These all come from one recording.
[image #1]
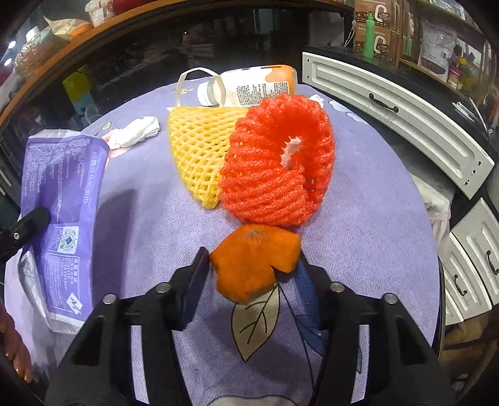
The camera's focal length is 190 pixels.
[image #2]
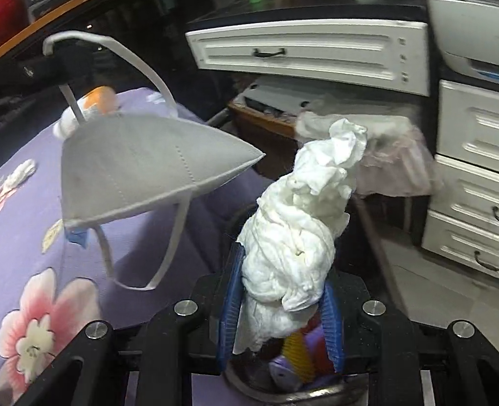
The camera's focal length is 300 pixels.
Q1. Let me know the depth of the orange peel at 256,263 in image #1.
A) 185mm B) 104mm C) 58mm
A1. B) 104mm

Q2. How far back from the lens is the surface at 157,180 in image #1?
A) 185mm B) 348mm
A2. A) 185mm

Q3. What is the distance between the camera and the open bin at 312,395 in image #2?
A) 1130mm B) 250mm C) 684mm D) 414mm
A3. B) 250mm

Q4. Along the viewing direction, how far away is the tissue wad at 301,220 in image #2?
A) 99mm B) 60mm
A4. A) 99mm

